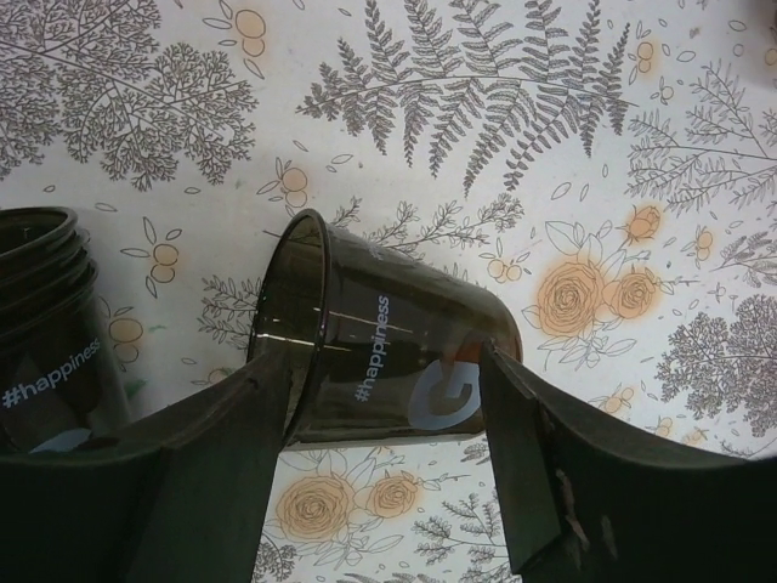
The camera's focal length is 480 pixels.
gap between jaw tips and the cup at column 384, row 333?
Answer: Around 12 millimetres to the cup at column 384, row 333.
